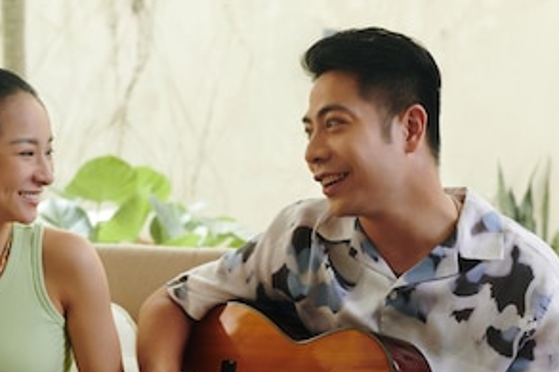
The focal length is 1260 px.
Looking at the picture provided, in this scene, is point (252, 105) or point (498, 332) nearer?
point (498, 332)

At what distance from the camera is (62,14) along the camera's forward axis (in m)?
5.39

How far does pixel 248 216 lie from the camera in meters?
5.32

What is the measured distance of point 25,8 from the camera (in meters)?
5.23

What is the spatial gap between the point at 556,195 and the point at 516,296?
124 inches

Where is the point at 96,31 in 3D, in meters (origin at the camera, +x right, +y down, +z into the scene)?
(-0.78, -0.65, 5.37)

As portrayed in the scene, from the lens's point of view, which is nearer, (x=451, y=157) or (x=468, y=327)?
(x=468, y=327)

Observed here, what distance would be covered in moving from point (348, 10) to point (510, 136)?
83cm

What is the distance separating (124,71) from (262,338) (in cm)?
340

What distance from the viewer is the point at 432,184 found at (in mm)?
2119

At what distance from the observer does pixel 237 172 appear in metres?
5.32

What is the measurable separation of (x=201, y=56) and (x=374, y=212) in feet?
10.9

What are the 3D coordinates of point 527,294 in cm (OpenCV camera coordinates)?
(40, 17, 202)

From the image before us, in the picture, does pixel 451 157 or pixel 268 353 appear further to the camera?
pixel 451 157

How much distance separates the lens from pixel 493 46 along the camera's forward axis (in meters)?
5.10

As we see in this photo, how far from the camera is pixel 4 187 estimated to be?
2019mm

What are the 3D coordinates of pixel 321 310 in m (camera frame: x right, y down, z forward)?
(0.07, 0.21, 2.14)

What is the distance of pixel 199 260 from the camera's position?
286 centimetres

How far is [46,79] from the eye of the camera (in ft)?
17.7

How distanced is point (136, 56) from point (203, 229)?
1.06 metres

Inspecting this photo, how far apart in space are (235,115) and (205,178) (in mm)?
297
